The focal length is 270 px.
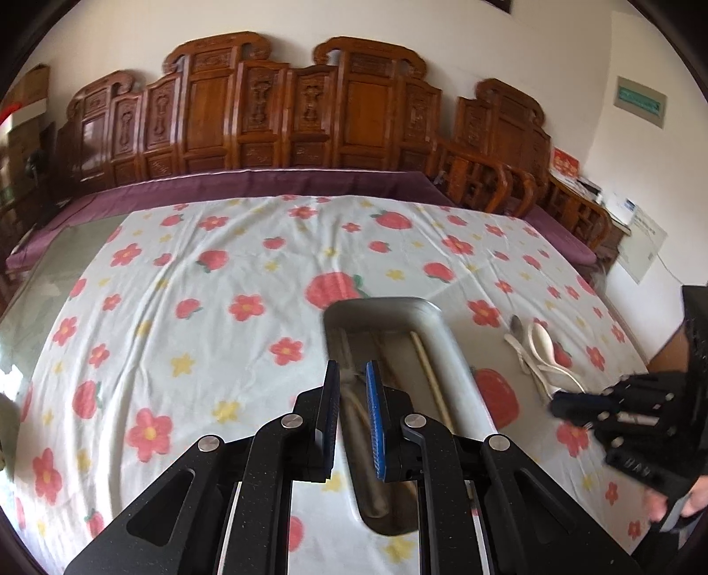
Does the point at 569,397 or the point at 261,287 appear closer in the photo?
the point at 569,397

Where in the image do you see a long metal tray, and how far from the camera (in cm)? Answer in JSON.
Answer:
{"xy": [455, 354], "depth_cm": 23.6}

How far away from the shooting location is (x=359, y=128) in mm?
1021

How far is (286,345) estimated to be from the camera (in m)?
0.28

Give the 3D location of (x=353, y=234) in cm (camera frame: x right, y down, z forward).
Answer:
(0.0, -11.6, 46.2)

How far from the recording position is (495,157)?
3.811 feet

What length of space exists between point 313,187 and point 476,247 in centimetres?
60.5

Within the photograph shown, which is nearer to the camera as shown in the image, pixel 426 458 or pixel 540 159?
pixel 426 458

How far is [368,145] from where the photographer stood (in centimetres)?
106.9

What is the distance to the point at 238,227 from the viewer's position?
440 millimetres

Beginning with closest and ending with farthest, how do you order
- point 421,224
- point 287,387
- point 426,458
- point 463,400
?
point 426,458, point 463,400, point 287,387, point 421,224

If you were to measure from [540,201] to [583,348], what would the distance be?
1.40 m

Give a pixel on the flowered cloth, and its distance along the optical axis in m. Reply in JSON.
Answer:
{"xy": [221, 283], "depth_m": 0.334}

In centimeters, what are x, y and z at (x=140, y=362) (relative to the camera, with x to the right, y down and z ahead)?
(-23.6, 6.8, 22.9)

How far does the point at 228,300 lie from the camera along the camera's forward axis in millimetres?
315

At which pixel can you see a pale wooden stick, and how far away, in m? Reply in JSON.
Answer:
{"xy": [431, 376], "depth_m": 0.270}

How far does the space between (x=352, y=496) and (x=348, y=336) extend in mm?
177

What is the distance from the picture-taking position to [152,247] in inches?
14.75

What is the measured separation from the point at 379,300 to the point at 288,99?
1099 millimetres

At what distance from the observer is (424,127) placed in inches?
41.51
